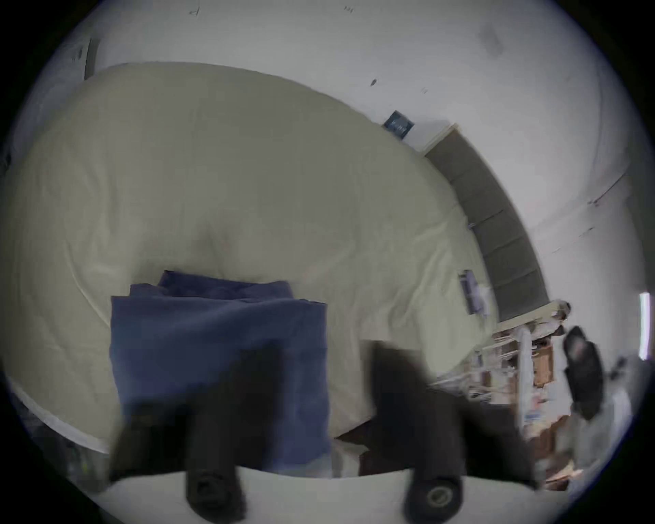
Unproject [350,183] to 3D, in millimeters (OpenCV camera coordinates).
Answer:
(49, -173, 396)

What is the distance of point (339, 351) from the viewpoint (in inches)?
9.07

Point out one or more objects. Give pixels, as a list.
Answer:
- shirt [212, 330]

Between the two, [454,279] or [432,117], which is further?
[432,117]

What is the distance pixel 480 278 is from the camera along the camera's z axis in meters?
0.642

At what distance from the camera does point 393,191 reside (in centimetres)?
49.8

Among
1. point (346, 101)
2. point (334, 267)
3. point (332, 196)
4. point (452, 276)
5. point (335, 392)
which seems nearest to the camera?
point (335, 392)

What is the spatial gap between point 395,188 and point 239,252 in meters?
0.473

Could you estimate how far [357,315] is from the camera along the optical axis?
27.0 cm

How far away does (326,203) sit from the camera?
0.327 meters

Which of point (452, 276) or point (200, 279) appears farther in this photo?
point (452, 276)

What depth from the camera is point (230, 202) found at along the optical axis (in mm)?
229

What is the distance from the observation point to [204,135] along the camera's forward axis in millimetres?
245

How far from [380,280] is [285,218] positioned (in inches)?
7.44

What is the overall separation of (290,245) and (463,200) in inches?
40.03

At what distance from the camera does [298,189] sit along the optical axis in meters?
0.305

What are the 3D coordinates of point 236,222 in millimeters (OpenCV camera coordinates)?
(-115, -50, 224)

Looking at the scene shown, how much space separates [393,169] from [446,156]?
69.8 cm
